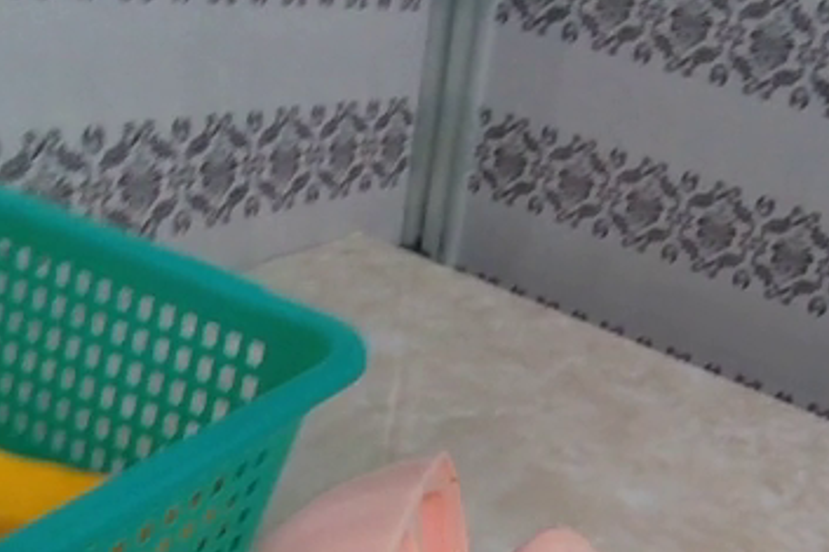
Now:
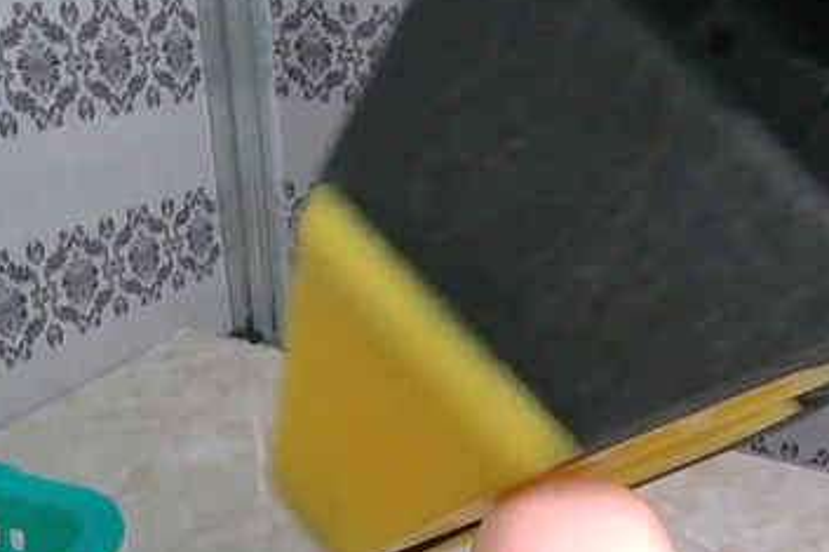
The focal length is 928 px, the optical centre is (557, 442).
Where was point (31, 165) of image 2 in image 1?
[270, 37]
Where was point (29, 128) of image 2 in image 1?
[276, 0]
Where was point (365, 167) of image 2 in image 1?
moved
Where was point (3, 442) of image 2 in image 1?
hidden
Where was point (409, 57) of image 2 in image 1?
moved
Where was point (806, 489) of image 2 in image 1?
out of view
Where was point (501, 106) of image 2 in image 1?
out of view
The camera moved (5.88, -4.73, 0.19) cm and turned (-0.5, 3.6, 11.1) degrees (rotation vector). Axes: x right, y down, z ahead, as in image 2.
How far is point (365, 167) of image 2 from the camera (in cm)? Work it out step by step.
Match in image 1: it moved, so can't triangulate
Depth by eye ~ 8.4 cm
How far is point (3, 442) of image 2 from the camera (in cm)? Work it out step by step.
Match in image 1: hidden, so can't triangulate
Depth by eye ~ 55.6 cm
